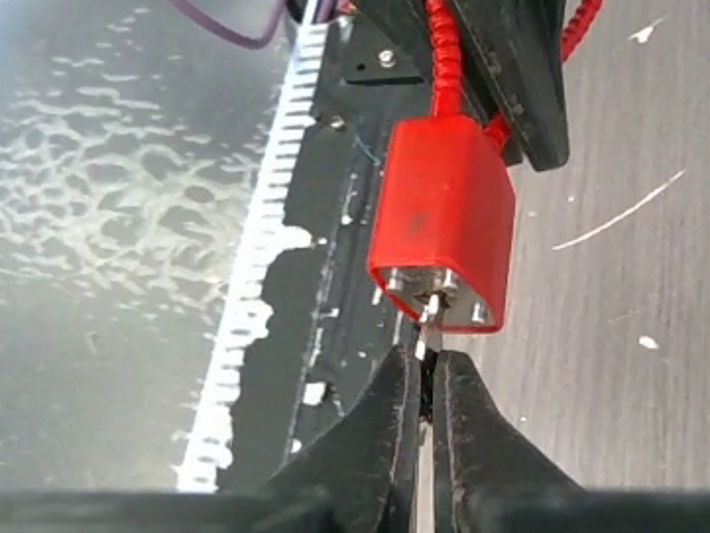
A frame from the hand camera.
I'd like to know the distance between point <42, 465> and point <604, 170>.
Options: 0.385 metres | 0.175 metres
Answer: 0.385 metres
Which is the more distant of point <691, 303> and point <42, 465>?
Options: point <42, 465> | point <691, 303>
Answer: point <42, 465>
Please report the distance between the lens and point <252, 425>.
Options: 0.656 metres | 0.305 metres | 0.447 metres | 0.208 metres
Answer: 0.447 metres
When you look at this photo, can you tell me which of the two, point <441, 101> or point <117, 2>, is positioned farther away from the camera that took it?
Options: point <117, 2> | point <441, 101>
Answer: point <117, 2>
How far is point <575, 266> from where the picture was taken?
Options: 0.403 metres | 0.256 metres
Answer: 0.403 metres
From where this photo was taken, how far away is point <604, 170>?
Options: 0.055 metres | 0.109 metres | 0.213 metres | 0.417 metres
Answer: 0.417 metres
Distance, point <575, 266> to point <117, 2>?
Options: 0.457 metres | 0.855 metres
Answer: 0.457 metres
